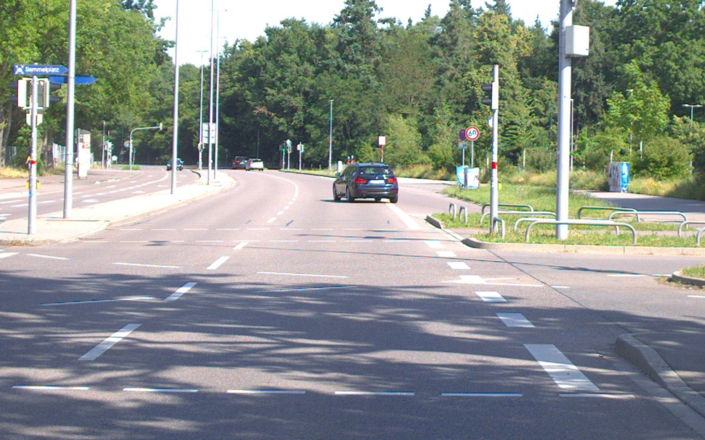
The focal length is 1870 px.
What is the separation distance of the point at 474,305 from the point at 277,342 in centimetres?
445

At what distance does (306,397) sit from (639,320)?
676cm

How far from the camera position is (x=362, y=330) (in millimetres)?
16538

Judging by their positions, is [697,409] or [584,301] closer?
[697,409]

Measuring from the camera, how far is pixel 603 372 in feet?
44.3

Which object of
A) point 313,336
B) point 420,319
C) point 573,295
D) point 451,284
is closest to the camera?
point 313,336

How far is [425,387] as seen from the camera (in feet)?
41.2

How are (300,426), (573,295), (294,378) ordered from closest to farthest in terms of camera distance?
(300,426), (294,378), (573,295)

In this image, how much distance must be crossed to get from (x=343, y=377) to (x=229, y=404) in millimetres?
1689

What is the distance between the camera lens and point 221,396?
1185cm

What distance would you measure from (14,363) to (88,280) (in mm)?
9332

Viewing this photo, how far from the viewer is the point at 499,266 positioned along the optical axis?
2629 centimetres

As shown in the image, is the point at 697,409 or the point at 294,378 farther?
the point at 294,378

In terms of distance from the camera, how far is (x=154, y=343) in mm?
15042

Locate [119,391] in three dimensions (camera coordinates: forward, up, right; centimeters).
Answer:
(1207, -109, -149)

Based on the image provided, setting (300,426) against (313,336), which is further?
(313,336)

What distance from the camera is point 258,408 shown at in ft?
37.6

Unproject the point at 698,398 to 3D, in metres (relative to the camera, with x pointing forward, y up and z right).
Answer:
(11.84, -1.13, 2.19)

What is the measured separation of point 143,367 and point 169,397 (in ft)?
4.90

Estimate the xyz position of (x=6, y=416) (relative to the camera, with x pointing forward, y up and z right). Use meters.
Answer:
(10.91, -1.13, -2.01)

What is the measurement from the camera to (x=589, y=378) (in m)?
13.1

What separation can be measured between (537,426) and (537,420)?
0.21 m

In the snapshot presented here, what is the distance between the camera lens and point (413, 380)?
504 inches
